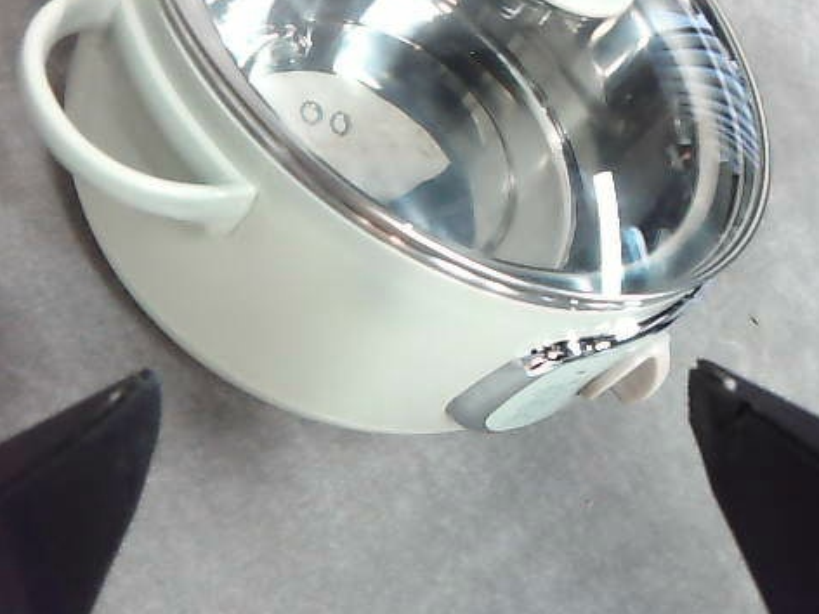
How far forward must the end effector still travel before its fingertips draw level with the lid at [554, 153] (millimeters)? Estimated 243mm.
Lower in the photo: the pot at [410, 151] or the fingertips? In the photo, the fingertips appear lower than the pot at [410, 151].
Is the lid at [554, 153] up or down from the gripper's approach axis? Move down.
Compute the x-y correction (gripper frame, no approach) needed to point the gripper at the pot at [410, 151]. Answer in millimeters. It's 8mm left and 28mm down.
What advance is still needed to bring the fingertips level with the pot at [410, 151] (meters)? That'd be 0.265m.
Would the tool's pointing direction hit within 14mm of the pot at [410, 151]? nope
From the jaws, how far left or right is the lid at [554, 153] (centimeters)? Maybe 6.0cm right.
